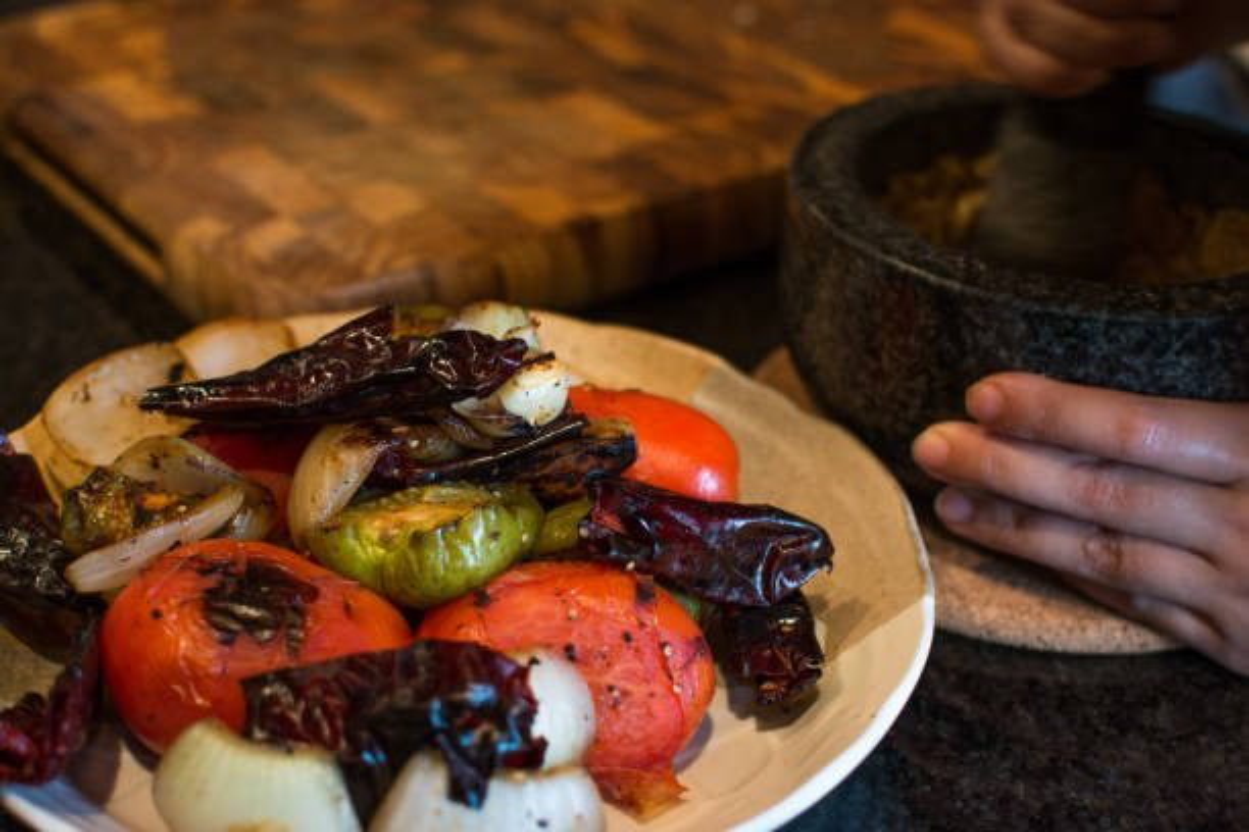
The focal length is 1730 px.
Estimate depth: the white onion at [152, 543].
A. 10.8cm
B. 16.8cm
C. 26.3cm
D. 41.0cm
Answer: D. 41.0cm
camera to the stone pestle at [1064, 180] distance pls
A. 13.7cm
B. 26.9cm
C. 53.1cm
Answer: C. 53.1cm
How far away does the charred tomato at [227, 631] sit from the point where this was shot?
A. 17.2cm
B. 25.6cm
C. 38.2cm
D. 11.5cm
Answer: C. 38.2cm
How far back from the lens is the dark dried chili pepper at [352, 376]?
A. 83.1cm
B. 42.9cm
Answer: B. 42.9cm
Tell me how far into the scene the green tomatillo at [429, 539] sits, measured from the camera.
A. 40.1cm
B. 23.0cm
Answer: A. 40.1cm
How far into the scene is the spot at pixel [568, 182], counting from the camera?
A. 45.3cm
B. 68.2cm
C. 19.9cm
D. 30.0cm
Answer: B. 68.2cm
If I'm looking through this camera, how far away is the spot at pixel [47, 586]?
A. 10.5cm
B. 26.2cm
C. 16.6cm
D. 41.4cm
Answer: D. 41.4cm
